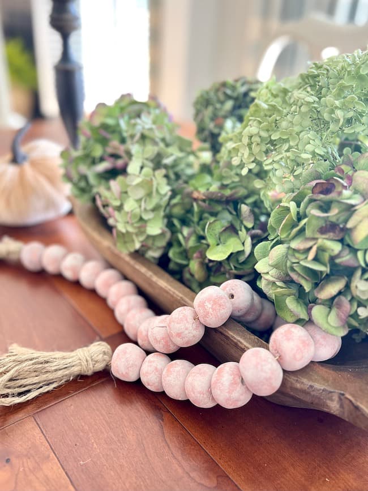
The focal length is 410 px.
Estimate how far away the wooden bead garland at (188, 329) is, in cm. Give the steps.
Endpoints: (10, 346), (338, 353)
True size ~ 31.0 cm
Size in pixels = sqrt((338 - 10)**2 + (353 - 346)**2) = 328 px
Distance from the camera = focal length * true size / size in pixels = 410 * 31.0 / 328 = 38.8 cm
